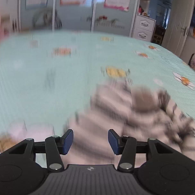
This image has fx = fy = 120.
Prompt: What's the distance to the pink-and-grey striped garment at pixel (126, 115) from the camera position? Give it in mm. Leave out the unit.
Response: 270

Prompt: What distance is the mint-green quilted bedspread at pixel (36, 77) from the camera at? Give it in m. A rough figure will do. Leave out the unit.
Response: 0.41

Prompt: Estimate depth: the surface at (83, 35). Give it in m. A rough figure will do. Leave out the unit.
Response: 0.96

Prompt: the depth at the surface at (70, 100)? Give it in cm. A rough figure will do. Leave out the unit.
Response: 34

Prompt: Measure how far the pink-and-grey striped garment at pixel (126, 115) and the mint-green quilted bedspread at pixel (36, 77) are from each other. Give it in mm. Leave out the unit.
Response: 350

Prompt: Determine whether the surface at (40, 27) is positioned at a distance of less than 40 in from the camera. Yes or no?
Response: no

